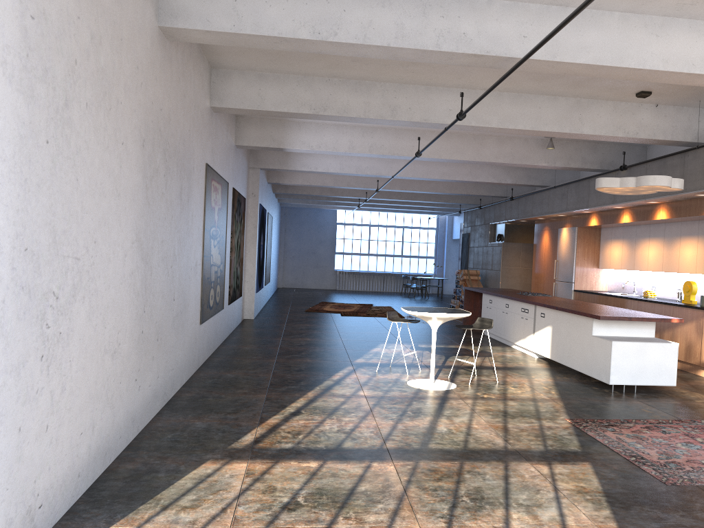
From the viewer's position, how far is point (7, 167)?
107 inches

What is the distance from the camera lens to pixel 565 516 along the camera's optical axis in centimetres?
385

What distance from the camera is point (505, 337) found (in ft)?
38.2

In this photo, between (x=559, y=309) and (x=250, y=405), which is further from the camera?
(x=559, y=309)

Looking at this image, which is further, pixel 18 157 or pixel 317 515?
pixel 317 515

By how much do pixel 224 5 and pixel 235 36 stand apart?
0.87 ft

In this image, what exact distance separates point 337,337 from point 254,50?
5.83 m

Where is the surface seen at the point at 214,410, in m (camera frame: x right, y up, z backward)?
(-1.61, -1.31, -5.97)

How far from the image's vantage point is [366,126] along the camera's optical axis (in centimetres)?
1122

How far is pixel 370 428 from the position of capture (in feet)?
18.4

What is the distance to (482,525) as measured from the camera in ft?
12.0

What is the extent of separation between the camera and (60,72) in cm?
324

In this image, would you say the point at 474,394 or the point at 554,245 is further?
the point at 554,245

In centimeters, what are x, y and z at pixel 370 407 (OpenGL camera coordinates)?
(-8, -137, -639)

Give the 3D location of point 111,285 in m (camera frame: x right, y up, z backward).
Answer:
(-1.86, -0.06, -4.25)

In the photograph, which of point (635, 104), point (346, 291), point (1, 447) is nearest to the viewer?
point (1, 447)

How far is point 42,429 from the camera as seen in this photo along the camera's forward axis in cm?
321

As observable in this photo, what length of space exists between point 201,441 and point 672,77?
18.1 feet

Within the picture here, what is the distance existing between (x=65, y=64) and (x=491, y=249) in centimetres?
1560

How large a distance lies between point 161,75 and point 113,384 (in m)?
2.74

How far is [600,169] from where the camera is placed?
1181 cm

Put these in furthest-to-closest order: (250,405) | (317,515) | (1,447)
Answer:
(250,405), (317,515), (1,447)

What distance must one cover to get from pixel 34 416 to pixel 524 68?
5.02 metres
